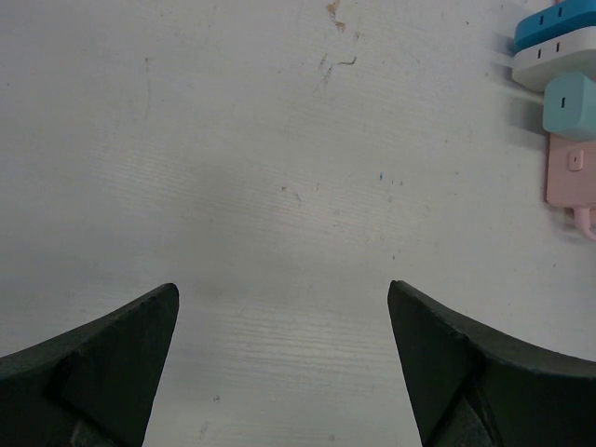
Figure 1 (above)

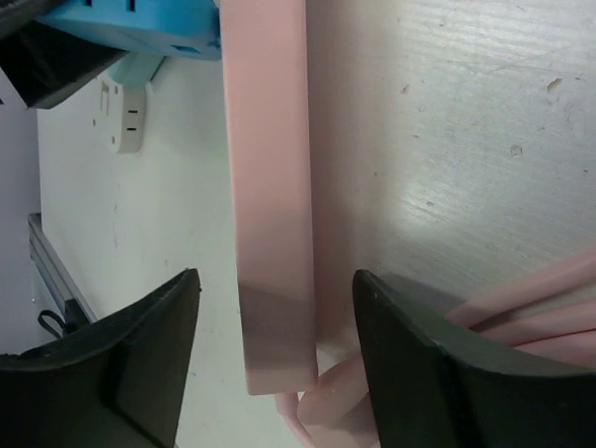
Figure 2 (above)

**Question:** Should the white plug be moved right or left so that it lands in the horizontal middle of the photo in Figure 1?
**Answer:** left

